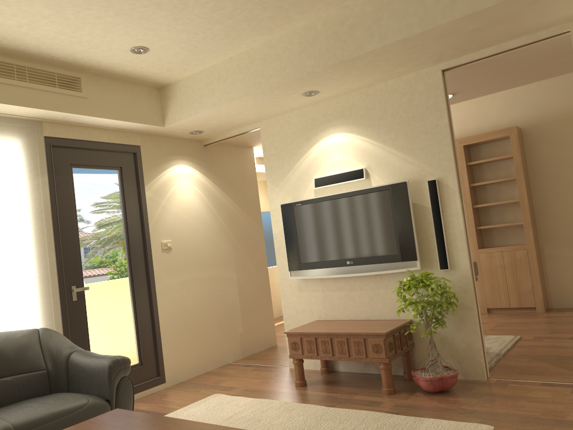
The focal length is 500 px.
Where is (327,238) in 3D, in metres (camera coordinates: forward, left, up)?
(4.69, -0.38, -0.22)

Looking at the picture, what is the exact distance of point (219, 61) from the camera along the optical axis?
14.8ft

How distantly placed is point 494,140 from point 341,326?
3.96 meters

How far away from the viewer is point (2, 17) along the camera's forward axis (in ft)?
10.8

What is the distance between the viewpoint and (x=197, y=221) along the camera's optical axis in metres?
5.60

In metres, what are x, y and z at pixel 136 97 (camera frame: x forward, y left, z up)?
(4.78, 1.45, 1.13)

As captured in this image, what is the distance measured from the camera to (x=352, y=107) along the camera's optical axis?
4.61 m

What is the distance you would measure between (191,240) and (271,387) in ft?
6.07

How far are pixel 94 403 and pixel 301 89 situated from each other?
292cm

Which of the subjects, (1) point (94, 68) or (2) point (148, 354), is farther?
(2) point (148, 354)

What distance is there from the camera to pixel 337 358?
4.17 m

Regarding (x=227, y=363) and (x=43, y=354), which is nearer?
(x=43, y=354)

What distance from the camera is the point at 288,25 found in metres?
3.95

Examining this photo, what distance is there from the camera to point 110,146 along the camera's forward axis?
4.83 meters

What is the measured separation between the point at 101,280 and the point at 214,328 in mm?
1495

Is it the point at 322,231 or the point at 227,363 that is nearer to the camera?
the point at 322,231

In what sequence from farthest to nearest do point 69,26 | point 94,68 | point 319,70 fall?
point 94,68, point 319,70, point 69,26

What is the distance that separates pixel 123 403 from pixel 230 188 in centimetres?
318

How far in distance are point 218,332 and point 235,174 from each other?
1.95m

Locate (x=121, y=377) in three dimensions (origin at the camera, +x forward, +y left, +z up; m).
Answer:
(3.44, 1.14, -1.12)

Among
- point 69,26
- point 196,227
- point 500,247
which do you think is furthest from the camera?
point 500,247

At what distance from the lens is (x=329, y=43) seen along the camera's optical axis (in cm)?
383

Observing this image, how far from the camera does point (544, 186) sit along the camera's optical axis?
659 centimetres
